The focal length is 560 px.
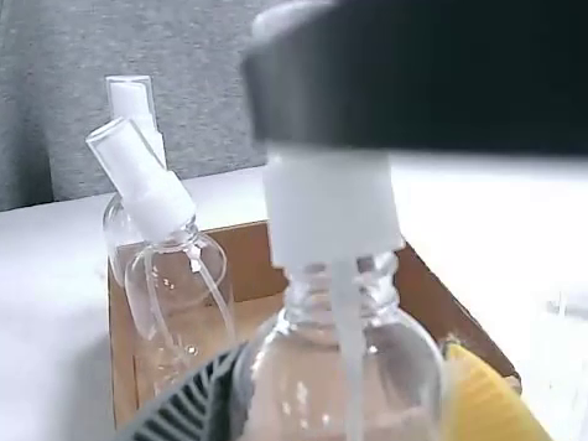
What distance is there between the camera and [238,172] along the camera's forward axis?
1.706ft

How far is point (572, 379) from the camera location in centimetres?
29.9

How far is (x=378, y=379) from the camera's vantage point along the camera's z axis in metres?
0.096

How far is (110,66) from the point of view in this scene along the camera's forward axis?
1.445 feet

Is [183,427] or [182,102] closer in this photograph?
[183,427]

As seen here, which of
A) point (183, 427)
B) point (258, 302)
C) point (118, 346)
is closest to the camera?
point (183, 427)

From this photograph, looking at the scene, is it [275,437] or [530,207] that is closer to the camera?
[275,437]

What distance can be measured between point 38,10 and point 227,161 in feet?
0.596

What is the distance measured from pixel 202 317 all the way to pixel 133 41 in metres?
0.264

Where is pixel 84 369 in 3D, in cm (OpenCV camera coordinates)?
(-11.7, 8.4, 31.5)

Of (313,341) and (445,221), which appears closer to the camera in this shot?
(313,341)

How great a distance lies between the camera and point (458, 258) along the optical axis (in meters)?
0.398

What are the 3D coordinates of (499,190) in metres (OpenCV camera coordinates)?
(0.181, -0.027, 0.487)

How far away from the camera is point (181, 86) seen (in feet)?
1.522

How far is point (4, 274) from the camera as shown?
0.393 m

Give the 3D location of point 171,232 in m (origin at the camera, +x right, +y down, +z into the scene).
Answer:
(-0.050, 0.005, 0.229)

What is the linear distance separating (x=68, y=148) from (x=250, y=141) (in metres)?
0.151

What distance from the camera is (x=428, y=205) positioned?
46.6 cm

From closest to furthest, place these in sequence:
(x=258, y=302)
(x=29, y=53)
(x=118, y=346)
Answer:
(x=118, y=346)
(x=258, y=302)
(x=29, y=53)

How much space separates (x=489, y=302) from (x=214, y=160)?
10.55 inches

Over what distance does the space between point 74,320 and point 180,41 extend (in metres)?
0.228

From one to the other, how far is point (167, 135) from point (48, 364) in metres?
0.223

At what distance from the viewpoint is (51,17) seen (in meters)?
0.417
